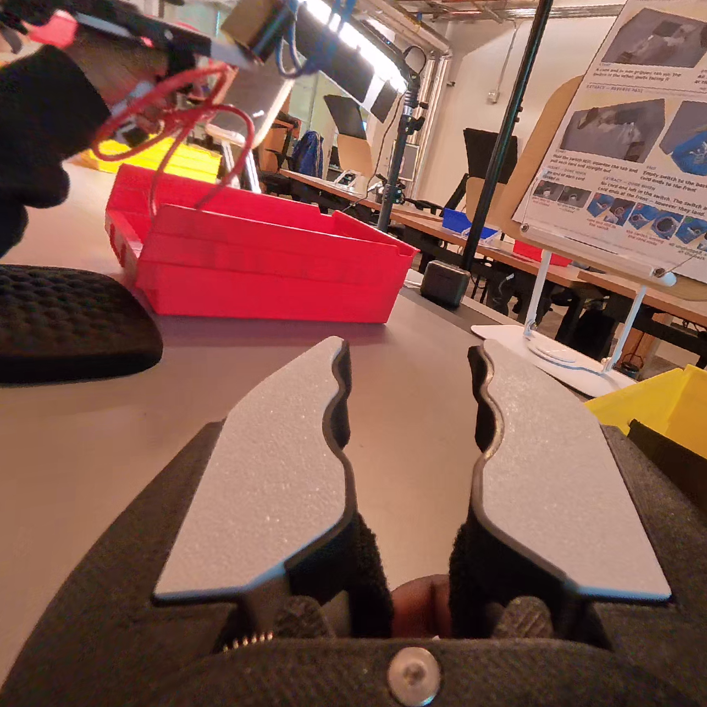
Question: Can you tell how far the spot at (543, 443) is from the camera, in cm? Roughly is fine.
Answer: About 8 centimetres.

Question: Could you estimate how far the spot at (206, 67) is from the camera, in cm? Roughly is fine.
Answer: About 44 centimetres.

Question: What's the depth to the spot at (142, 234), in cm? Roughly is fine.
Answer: About 55 centimetres.

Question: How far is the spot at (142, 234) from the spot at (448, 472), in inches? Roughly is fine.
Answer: About 17 inches.

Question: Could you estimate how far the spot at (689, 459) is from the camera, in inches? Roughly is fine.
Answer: About 9 inches.

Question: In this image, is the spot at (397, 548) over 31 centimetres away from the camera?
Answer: No.

